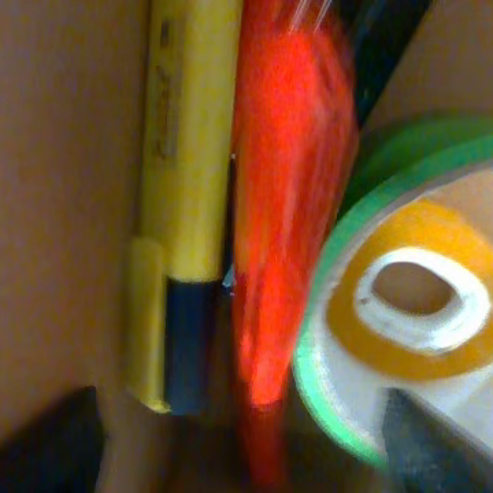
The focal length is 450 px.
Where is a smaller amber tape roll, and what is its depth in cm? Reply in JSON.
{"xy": [427, 226], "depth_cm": 12.6}
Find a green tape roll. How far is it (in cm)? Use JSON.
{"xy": [433, 163], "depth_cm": 8.8}
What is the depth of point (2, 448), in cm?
6.7
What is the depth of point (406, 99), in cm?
12.7
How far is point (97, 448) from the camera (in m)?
0.088
